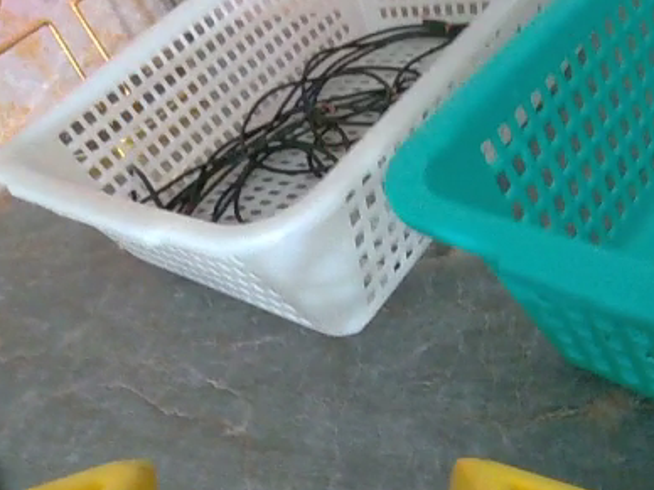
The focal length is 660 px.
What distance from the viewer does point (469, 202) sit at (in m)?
0.232

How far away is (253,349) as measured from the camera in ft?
1.102

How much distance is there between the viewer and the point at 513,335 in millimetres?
284

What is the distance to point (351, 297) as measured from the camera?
0.944 ft

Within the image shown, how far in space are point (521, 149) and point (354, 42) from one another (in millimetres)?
287

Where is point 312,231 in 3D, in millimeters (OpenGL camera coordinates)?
(-5, 5, -234)

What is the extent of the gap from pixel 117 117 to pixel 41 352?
0.157 m

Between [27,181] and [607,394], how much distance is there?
28.5cm

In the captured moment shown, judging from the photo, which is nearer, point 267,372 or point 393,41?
point 267,372

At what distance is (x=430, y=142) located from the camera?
0.223 m

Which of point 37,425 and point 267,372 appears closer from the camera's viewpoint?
point 267,372

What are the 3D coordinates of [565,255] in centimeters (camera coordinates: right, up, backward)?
(5.9, -0.2, -16.5)

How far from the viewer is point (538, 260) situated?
0.549ft

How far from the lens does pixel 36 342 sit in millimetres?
412

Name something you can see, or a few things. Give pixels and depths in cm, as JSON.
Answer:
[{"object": "white plastic lattice basket", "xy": [260, 250], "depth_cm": 22.0}]

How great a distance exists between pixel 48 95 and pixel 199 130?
1.063ft

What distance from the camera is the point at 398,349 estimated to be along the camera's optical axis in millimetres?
301
